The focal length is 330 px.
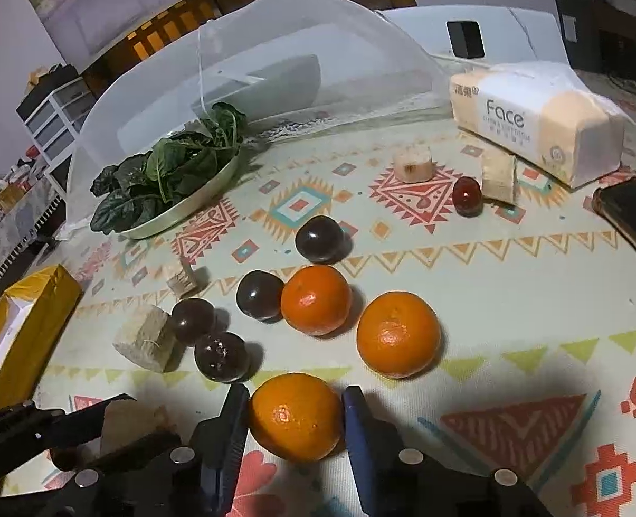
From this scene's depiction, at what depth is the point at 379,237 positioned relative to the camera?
199 millimetres

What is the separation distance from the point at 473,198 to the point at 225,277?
0.559ft

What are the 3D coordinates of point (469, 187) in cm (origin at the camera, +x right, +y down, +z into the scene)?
(9.3, -4.6, 18.2)

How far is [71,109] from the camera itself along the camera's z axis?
42.51 inches

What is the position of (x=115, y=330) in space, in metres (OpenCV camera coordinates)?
(-0.161, 0.053, 0.218)

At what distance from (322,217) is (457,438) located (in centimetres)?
13.8

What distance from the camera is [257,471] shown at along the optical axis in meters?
0.114

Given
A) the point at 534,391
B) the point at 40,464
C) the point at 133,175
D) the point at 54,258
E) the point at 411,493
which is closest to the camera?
the point at 411,493

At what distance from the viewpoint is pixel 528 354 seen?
0.117 metres

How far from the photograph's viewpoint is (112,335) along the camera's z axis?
21.6cm

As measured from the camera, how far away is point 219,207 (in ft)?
0.990

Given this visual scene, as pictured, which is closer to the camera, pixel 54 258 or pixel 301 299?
pixel 301 299

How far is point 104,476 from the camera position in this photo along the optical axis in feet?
0.179

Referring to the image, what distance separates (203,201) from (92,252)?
0.651 feet

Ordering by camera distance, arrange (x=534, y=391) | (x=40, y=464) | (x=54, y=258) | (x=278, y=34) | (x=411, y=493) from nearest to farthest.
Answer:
1. (x=411, y=493)
2. (x=534, y=391)
3. (x=40, y=464)
4. (x=278, y=34)
5. (x=54, y=258)

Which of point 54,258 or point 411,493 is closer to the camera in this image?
point 411,493

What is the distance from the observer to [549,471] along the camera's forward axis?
0.257 feet

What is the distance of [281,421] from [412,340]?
0.184 ft

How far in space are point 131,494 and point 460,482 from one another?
0.268 ft

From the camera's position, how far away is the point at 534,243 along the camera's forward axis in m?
0.158

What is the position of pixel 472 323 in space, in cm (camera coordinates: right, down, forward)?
(7.2, 2.8, 13.7)

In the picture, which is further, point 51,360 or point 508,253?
point 51,360

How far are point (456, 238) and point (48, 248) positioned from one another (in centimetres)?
70.7
